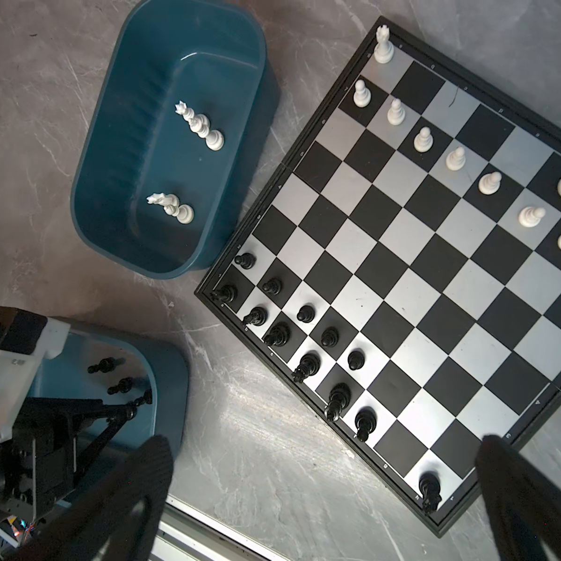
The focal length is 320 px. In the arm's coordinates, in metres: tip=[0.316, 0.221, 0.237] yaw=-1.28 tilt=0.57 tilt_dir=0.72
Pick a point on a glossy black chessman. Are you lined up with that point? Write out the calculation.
Glossy black chessman: at (428, 484)
Where the gripper would land: (375, 339)
Offset right in the picture ≈ 0.046 m
Offset up in the picture ≈ -0.115 m
Picture right, in the arm's axes = (cos(yaw), sin(yaw)) = (cos(-1.28), sin(-1.28)) = (0.287, -0.958)
Picture up, in the arm's axes = (-sin(yaw), cos(yaw)) = (0.958, 0.287)
Move = offset right * picture right + offset up * picture up = 0.046 * (0.287, -0.958) + (-0.115) * (0.958, 0.287) = (-0.097, -0.077) m
Target = tip + move = (0.316, 0.221) + (-0.097, -0.077) = (0.219, 0.144) m
Length of the move = sqrt((-0.097)^2 + (-0.077)^2) = 0.124 m
Lined up (within 0.02 m)? 0.124 >= 0.02, so no
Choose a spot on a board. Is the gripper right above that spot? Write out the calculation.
Board: at (475, 318)
Where the gripper would land: (375, 339)
Offset right in the picture ≈ 0.086 m
Offset up in the picture ≈ 0.019 m
Picture right, in the arm's axes = (cos(yaw), sin(yaw)) = (cos(-1.28), sin(-1.28)) = (0.287, -0.958)
Picture up, in the arm's axes = (-sin(yaw), cos(yaw)) = (0.958, 0.287)
Move = offset right * picture right + offset up * picture up = 0.086 * (0.287, -0.958) + 0.019 * (0.958, 0.287) = (0.043, -0.077) m
Target = tip + move = (0.316, 0.221) + (0.043, -0.077) = (0.359, 0.144) m
Length of the move = sqrt(0.043^2 + (-0.077)^2) = 0.088 m
Lined up (within 0.02 m)? 0.088 >= 0.02, so no
